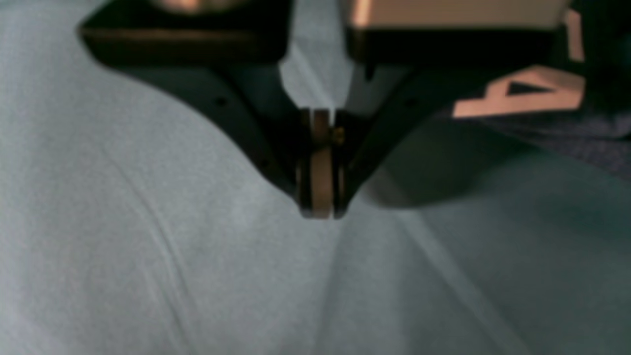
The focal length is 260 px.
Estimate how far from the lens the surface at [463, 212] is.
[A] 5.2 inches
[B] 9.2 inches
A

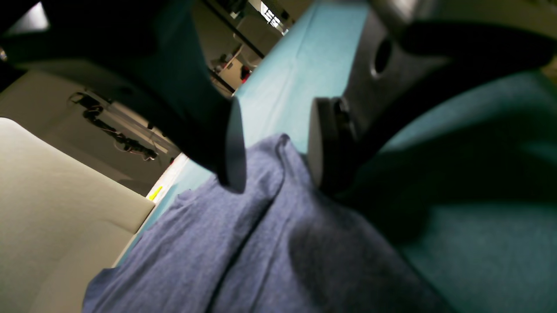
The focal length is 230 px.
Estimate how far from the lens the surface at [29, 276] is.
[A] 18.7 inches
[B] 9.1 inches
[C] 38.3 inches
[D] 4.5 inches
A

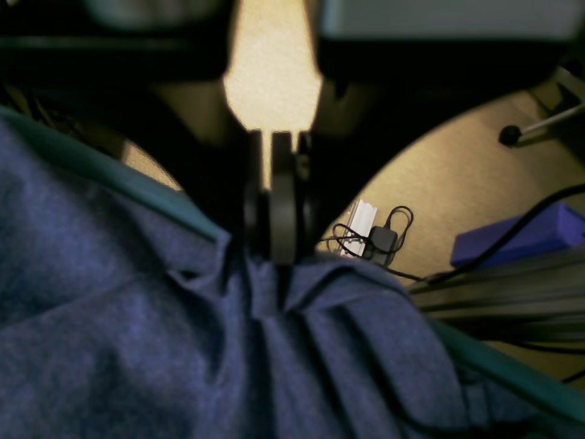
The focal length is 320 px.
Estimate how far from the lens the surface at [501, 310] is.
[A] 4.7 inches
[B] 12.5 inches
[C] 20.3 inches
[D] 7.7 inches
B

